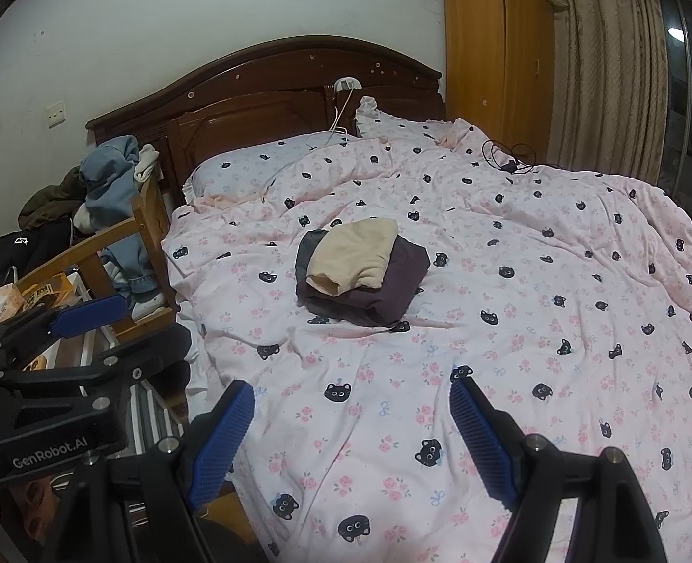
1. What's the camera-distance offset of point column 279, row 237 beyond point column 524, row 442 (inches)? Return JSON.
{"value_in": 22.2}
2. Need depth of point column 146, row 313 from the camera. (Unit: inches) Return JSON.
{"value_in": 24.6}
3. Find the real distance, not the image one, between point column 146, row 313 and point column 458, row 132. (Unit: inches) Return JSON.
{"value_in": 51.8}
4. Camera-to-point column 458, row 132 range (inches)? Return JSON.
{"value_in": 44.9}
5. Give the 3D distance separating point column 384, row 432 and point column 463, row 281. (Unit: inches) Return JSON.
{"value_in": 12.3}
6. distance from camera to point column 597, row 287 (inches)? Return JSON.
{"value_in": 19.2}
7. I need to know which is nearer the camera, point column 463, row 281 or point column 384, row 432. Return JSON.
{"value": "point column 384, row 432"}
